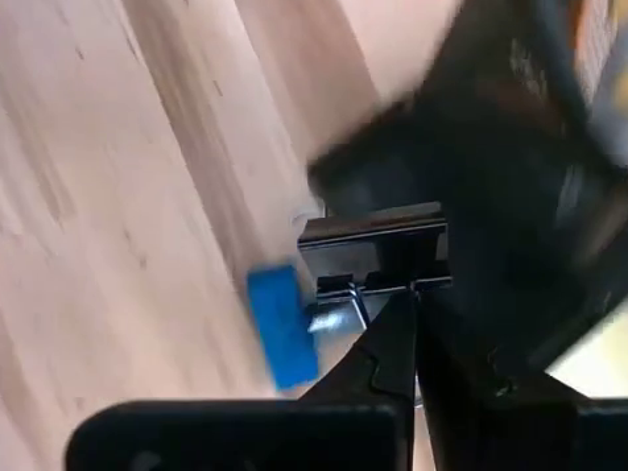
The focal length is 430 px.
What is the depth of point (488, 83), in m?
0.182
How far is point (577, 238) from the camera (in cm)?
18.3
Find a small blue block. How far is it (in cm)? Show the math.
Location: (281, 319)
Edge pixels: (266, 269), (299, 383)
Size in pixels = √((299 - 266)² + (383 - 269)²) = 119 px
Real size ≈ 4.8 cm
Distance from the camera = focal length · real size / size in pixels = 430 · 4.8 / 119 = 17.3 cm
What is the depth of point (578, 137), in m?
0.180
